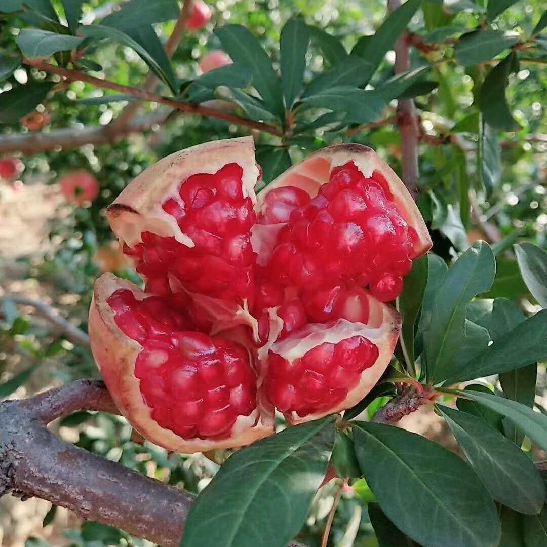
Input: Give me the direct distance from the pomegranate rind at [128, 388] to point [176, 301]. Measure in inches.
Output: 1.7
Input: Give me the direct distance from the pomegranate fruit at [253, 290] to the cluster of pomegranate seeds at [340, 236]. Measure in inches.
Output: 1.4
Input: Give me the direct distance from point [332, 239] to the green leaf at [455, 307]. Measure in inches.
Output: 1.8
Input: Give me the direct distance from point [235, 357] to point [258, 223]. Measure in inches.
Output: 1.9
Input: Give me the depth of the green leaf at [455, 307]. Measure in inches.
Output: 11.3
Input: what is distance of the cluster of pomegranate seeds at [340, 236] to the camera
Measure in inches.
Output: 11.4
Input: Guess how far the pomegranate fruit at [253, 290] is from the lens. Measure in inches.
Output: 11.8
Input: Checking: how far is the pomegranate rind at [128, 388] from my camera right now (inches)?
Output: 10.7
